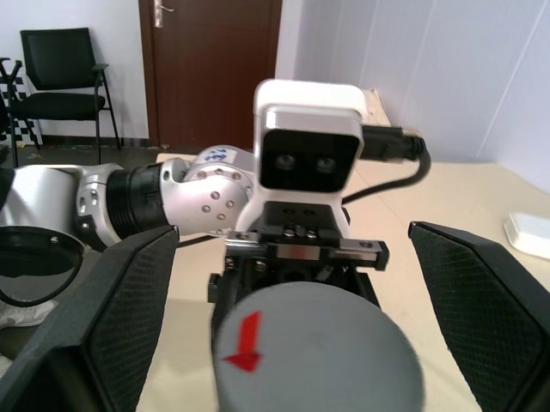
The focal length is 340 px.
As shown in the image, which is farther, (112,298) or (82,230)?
(82,230)

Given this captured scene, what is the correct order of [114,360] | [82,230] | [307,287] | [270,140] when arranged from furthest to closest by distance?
1. [82,230]
2. [270,140]
3. [307,287]
4. [114,360]

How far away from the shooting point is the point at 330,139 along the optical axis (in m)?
0.134

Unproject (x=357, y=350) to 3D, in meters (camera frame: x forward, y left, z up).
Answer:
(0.078, -0.019, -0.034)

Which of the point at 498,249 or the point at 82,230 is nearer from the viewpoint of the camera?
the point at 498,249

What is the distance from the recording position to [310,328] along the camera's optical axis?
80 millimetres

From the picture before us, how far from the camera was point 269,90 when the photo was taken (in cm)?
13.6

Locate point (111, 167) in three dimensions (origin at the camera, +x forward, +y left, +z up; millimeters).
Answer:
(249, 118, 24)

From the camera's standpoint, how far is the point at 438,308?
0.286 feet

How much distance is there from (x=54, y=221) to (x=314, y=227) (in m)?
0.185

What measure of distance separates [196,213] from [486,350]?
0.631 ft

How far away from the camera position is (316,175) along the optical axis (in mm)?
149

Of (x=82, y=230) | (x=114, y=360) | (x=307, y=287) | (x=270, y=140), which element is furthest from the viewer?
(x=82, y=230)

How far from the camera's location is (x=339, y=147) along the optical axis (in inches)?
5.42

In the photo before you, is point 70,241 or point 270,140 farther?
point 70,241

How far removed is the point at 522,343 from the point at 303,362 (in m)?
0.041

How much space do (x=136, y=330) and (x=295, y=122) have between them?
0.091 m

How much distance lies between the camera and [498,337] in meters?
0.066

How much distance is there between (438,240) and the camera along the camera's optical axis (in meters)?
0.089

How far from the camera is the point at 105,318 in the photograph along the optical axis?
60 mm

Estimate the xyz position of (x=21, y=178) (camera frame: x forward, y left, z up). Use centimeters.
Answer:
(23.7, 17.5, 1.5)

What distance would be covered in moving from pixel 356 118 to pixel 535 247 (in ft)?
1.850

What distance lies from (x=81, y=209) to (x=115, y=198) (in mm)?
26
